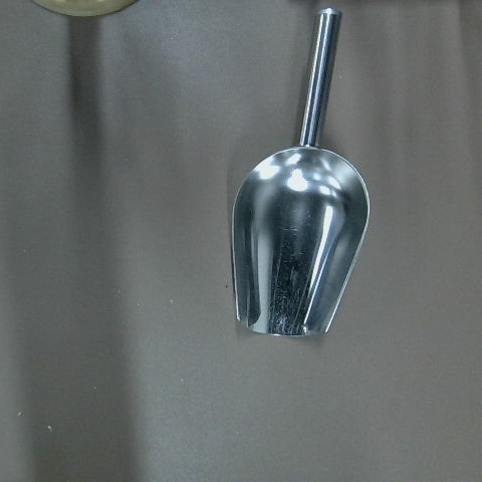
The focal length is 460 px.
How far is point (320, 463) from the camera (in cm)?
37.0
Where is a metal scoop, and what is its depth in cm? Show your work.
Location: (300, 241)
Endpoints: (264, 159), (369, 197)
Span in pixels = √((369 − 264)² + (197 − 159)²) = 112 px
Real span ≈ 7.8 cm
Depth = focal length × real span / span in pixels = 460 × 7.8 / 112 = 32.0 cm
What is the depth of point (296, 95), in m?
0.369
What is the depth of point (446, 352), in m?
0.368
